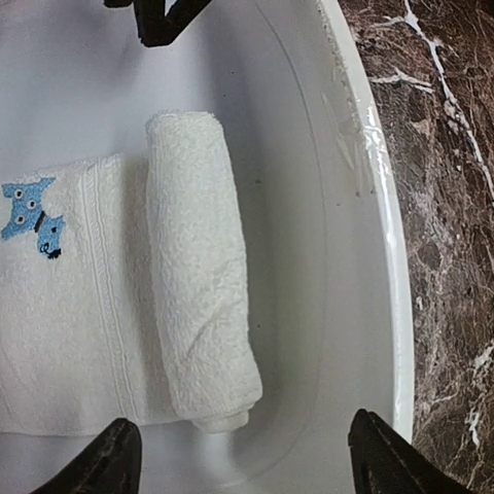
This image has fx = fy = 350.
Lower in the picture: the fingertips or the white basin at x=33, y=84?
the fingertips
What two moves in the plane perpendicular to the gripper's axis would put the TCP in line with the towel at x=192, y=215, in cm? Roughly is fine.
left 2cm, up 4cm
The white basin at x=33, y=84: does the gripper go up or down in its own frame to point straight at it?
up
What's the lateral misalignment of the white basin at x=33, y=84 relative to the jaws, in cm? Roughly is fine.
left 14cm
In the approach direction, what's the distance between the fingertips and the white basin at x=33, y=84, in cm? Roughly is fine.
approx. 15cm
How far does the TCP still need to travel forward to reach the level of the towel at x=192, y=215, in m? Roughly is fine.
approx. 0.06m
